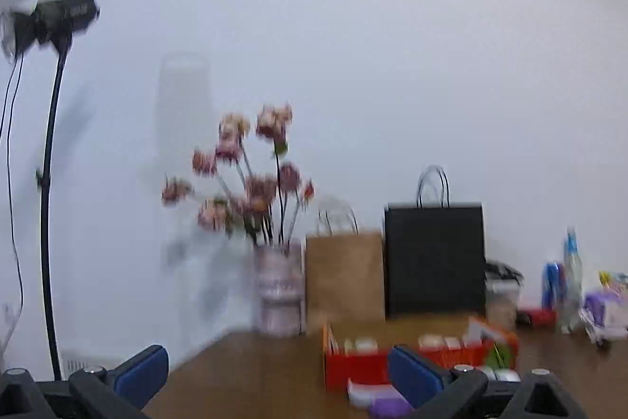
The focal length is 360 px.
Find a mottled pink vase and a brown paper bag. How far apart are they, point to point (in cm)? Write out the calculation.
Mottled pink vase: pixel (279, 279), depth ≈ 88.6 cm
Brown paper bag: pixel (342, 264), depth ≈ 91.3 cm
Gap in the image plane ≈ 16.8 cm
Depth gap = 91.3 − 88.6 = 2.7 cm
Distance = √(gap in the image plane² + depth gap²) = √(16.8² + 2.7²) = 17.0 cm
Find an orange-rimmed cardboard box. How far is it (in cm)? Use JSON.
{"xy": [356, 363], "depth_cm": 50.7}
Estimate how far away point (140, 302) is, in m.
1.121
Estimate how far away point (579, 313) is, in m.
0.633
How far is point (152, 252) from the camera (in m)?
1.102
